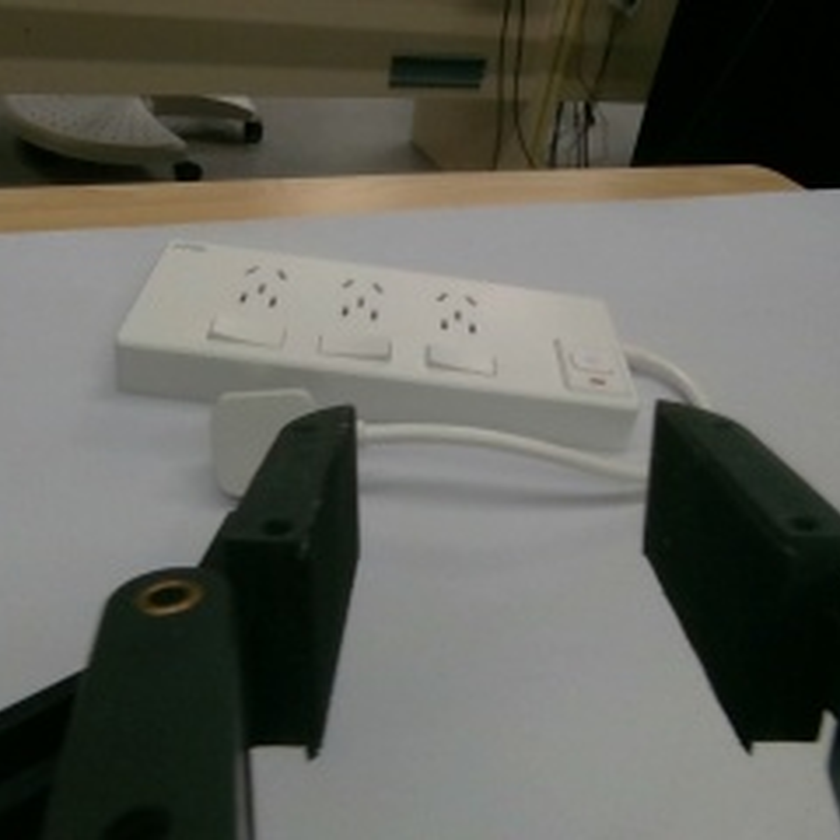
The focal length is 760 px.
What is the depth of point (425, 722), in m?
0.221
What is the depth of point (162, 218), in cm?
46.0
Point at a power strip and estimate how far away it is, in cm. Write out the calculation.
Location: (428, 348)
Endpoints: (129, 313), (626, 374)
Size in pixels = sqrt((626 - 129)^2 + (374 - 313)^2) = 501 px
Actual size: about 20.8 cm
Distance = focal length * actual size / size in pixels = 760 * 20.8 / 501 = 31.6 cm
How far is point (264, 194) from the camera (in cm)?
50.7
